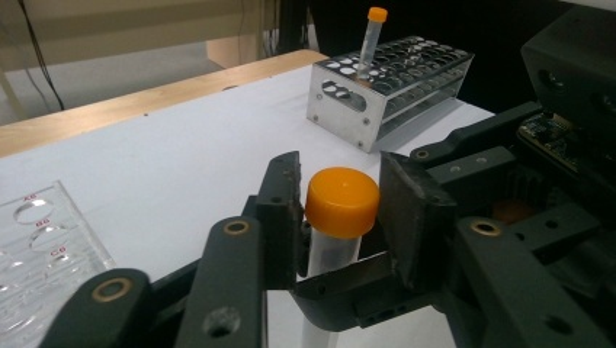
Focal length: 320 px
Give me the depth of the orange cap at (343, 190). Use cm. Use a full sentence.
The camera sees the orange cap at (343, 190) at a depth of 9.0 centimeters.
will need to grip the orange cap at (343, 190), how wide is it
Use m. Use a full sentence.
To grasp the orange cap at (343, 190), the gripper must open about 0.020 meters.
